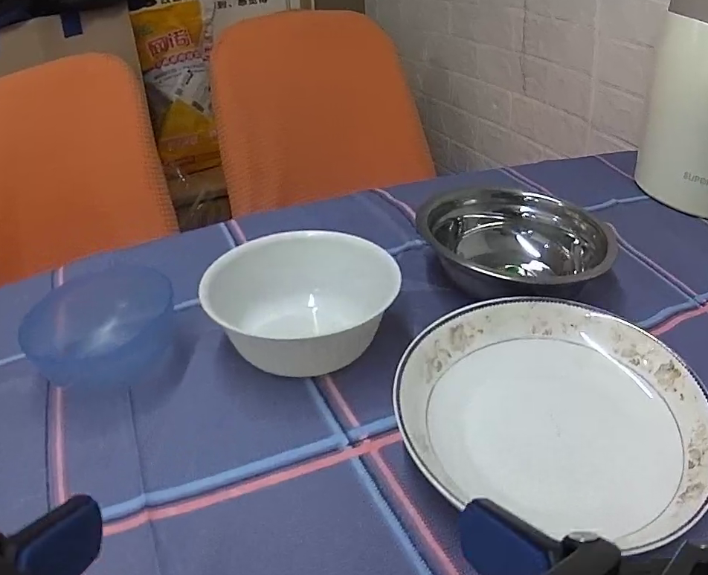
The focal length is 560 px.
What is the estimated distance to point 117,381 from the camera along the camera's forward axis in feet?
0.989

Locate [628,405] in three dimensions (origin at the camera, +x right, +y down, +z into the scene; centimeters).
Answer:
(15.4, 6.0, 27.8)

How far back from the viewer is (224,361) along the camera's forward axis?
0.324 meters

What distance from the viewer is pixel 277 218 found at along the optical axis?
1.587 ft

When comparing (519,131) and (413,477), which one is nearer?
(413,477)

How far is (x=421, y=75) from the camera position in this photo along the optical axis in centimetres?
117.2

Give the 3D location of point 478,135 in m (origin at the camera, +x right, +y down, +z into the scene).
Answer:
(0.248, -0.302, 1.050)

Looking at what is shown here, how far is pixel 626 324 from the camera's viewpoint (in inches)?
11.94

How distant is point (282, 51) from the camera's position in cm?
87.0

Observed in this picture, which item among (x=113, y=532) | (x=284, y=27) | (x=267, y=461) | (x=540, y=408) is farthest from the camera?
(x=284, y=27)

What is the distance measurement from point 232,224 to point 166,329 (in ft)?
0.625

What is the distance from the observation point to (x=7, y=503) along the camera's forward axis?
0.228 meters

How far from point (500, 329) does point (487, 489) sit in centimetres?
10.7

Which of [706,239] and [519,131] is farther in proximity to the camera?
[519,131]

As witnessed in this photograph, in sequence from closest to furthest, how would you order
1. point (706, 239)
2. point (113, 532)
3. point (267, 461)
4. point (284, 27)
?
point (113, 532) → point (267, 461) → point (706, 239) → point (284, 27)

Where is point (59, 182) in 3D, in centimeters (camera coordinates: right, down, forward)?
(-43.7, -17.3, 74.8)

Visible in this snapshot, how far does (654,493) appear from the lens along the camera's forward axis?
225mm

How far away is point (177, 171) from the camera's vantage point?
108.5 centimetres

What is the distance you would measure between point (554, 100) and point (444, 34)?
1.072 feet

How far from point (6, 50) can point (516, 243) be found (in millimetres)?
995

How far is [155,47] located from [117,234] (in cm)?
53.6

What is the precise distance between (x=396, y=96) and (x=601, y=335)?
0.754 metres

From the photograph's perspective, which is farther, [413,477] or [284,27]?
[284,27]
